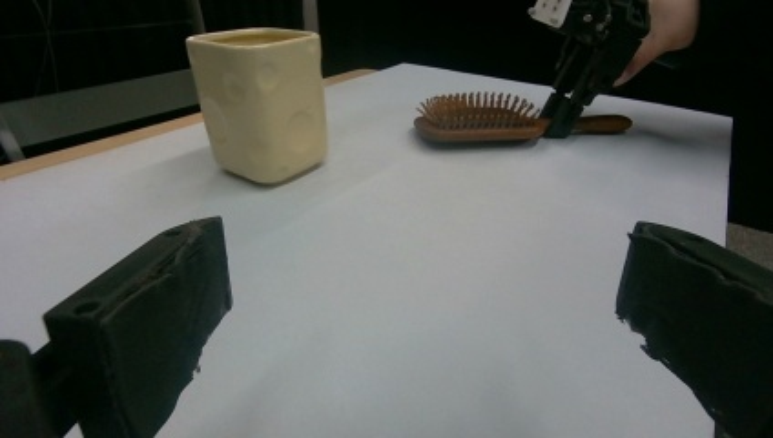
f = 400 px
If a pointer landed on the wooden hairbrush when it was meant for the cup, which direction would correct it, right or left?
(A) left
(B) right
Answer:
(A)
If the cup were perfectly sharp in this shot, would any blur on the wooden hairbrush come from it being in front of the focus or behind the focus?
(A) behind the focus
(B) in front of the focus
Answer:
(A)
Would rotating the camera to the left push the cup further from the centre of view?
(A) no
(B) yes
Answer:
(A)
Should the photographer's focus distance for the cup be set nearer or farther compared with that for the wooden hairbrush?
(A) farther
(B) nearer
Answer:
(B)
